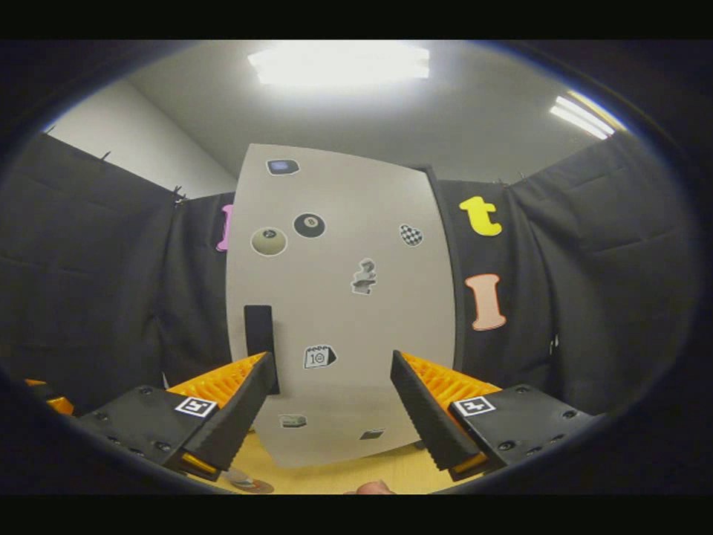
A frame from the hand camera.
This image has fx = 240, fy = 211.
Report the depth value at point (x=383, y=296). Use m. 0.353
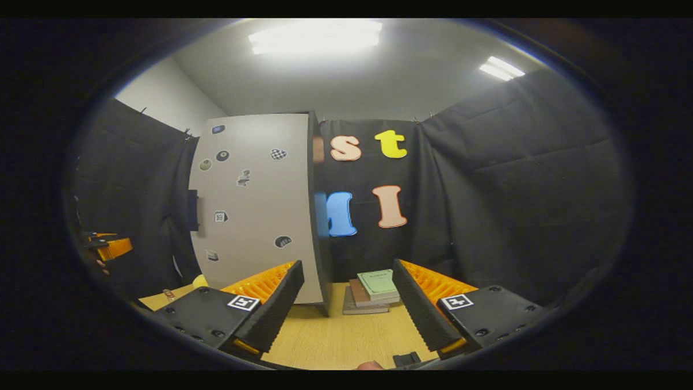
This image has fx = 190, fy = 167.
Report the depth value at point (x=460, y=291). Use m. 0.083
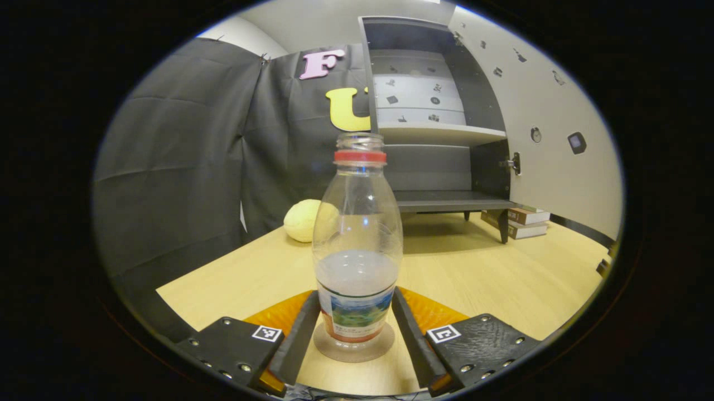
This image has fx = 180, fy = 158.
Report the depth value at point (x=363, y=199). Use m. 0.099
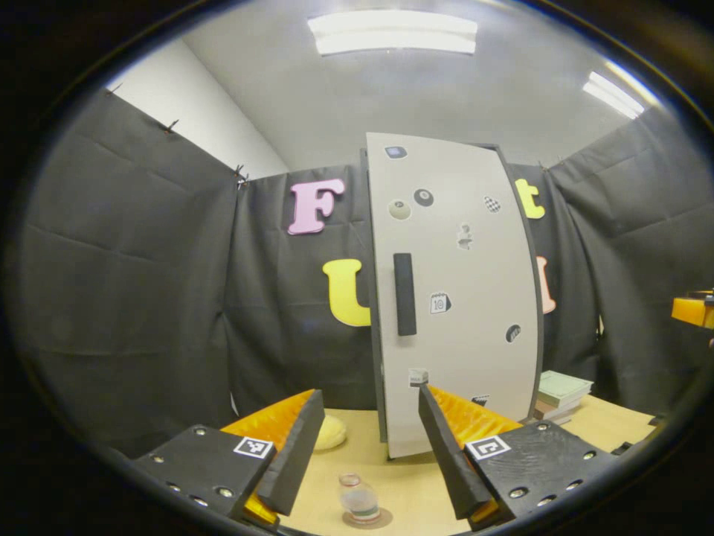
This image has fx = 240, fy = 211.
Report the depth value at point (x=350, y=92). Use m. 1.570
